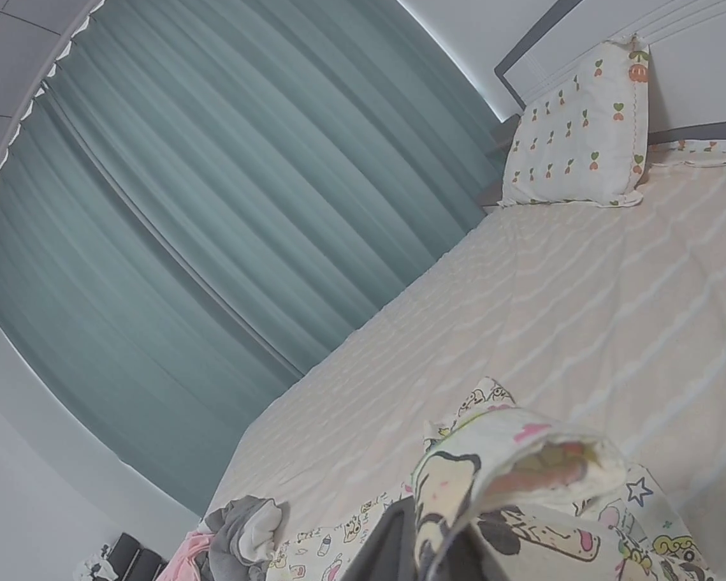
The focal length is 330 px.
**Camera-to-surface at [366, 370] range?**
0.96 metres

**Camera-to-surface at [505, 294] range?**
0.66 metres

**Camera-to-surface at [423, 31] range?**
1.37 metres

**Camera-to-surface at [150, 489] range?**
2.08 metres

